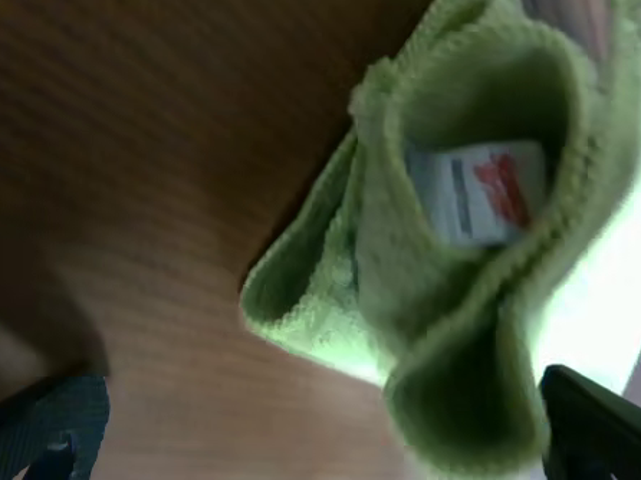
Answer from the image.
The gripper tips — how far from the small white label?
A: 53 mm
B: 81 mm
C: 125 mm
A
